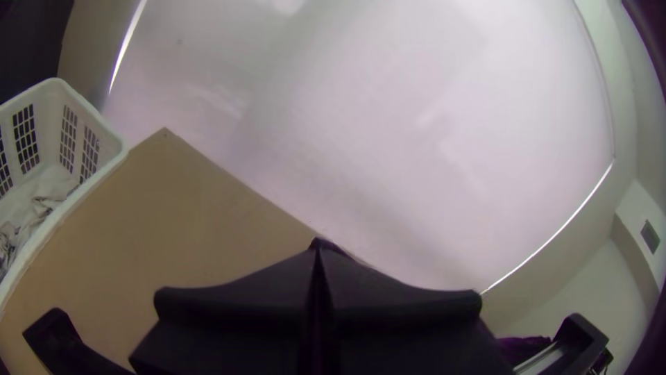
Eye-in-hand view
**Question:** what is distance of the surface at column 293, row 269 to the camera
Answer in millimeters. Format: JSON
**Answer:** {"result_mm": 76}

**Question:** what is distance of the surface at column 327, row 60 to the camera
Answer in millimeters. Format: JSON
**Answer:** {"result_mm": 512}

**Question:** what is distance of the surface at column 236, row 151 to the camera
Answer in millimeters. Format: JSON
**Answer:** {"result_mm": 660}

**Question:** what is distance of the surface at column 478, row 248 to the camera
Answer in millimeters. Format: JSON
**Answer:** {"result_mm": 795}

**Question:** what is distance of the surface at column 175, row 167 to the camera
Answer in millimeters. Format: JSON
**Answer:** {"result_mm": 452}

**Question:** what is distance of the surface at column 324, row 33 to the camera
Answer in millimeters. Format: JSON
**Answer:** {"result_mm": 477}

